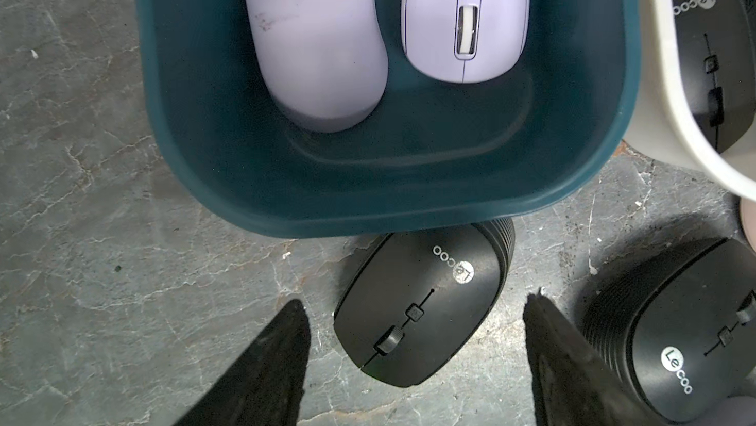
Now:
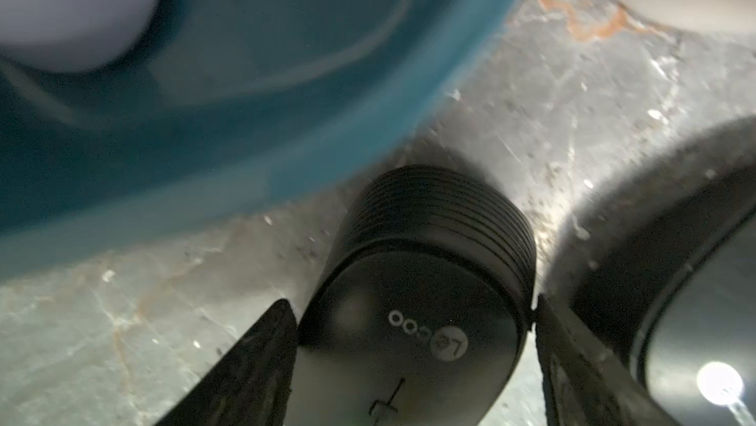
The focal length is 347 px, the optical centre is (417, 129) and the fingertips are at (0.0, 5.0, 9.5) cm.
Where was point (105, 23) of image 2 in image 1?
[353, 113]
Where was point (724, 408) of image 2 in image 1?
[673, 373]
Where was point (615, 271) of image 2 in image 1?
[613, 293]
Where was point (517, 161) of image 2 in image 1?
[558, 219]
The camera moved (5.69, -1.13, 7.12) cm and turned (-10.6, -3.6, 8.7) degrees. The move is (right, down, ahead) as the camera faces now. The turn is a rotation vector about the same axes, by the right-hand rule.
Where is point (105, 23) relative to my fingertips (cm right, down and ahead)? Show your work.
Match in image 1: (353, 113)
Lens distortion: small
Corrected for the turn = (353, 113) rotated by (10.6, 3.6, -8.7) degrees = (367, 57)
Parallax in x = 367 - 105 = 262 px
Pixels from centre = 367 - 417 = -50 px
Depth = (focal length * move right - pixels from centre * move ahead) / parallax = (347 * 5.69 - (-50) * 7.12) / 262 = (1974.43 - (-356)) / 262 = 2330.43 / 262 = 8.9 cm
Right of the camera: about -8.0 cm
Down from the camera: about -2.5 cm
Offset = (right, down, depth) - fingertips = (-8.0, -2.5, 8.9) - (0.0, 5.0, 9.5) = (-8.0, -7.5, -0.6) cm
Between the fingers? no
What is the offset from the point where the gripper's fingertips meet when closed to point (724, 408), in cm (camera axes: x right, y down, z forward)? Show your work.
Match in image 1: (673, 373)
Lens distortion: small
Corrected for the turn = (673, 373) rotated by (10.6, 3.6, -8.7) degrees = (710, 257)
Parallax in y = 257 - 408 = -151 px
Pixels from centre = 257 - 129 = 128 px
Depth = (focal length * move down - pixels from centre * move ahead) / parallax = (347 * (-1.13) - 128 * 7.12) / (-151) = (-392.11 - 911.36) / (-151) = -1303.47 / (-151) = 8.6 cm
Right of the camera: about 7.6 cm
Down from the camera: about 6.5 cm
Offset = (right, down, depth) - fingertips = (7.6, 6.5, 8.6) - (0.0, 5.0, 9.5) = (7.6, 1.5, -0.9) cm
Between the fingers? no
